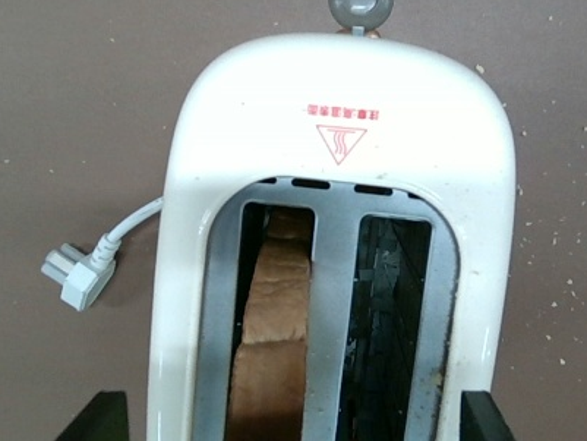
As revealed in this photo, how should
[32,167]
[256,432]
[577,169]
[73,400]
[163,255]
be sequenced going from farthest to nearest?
[73,400]
[32,167]
[577,169]
[163,255]
[256,432]

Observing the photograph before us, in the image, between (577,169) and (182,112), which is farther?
(577,169)

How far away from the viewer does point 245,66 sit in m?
0.191

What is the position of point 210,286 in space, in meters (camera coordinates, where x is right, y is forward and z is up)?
(-0.029, 0.206, -0.023)

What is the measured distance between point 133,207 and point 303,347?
0.232 meters

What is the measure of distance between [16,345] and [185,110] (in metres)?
0.267

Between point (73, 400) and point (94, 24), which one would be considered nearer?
point (94, 24)

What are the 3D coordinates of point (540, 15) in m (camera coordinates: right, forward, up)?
(0.149, 0.326, 0.124)

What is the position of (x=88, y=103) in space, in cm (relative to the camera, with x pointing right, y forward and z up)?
(-12.7, 35.6, 7.3)

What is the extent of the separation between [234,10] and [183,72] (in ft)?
0.160

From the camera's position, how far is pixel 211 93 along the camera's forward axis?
0.193 metres

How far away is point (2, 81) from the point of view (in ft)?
1.172

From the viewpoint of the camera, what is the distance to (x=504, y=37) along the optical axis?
0.330 m

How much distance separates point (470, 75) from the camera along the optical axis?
7.60 inches

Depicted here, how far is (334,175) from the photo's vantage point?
0.635 feet

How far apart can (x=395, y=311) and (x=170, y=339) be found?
0.090 meters

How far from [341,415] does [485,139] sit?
0.120 m

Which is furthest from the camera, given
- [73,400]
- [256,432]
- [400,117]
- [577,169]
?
[73,400]

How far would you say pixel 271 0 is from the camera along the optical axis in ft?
1.104

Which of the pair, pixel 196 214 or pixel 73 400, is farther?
pixel 73 400

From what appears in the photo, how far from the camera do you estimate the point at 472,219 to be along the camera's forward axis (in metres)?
0.192

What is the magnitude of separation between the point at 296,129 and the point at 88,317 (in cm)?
25.2

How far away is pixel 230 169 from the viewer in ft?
0.638
